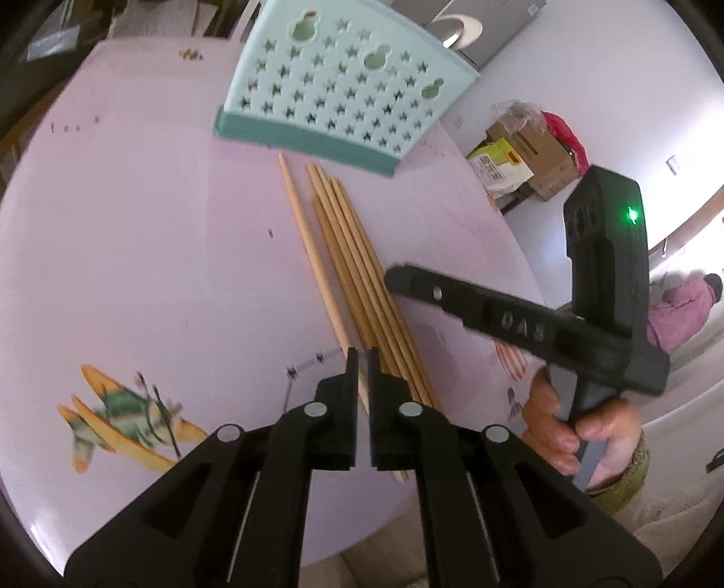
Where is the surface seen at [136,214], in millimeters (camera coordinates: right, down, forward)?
(-128, -42, 114)

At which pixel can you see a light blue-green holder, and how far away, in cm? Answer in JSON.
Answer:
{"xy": [335, 86], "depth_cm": 16.9}

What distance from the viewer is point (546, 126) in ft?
3.330

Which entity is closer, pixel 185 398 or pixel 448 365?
pixel 185 398

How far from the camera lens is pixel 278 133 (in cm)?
19.3

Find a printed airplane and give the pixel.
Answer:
(131, 416)

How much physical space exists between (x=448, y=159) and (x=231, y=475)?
1.629 feet

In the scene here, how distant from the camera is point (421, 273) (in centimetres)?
16.1

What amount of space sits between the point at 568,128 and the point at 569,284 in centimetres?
86.3

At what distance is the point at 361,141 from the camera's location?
227mm

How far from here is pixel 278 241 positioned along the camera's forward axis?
161 mm

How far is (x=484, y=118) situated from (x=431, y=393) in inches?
80.76

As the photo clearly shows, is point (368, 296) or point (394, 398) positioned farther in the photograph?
point (368, 296)

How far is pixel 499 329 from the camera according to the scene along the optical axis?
0.356 ft

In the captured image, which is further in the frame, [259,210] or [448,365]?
[448,365]

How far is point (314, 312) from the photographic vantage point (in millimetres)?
152

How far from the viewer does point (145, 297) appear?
102 millimetres

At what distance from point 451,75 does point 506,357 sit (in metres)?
0.259

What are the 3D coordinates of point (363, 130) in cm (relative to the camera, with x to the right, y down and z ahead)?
(0.0, -13.8, 21.7)
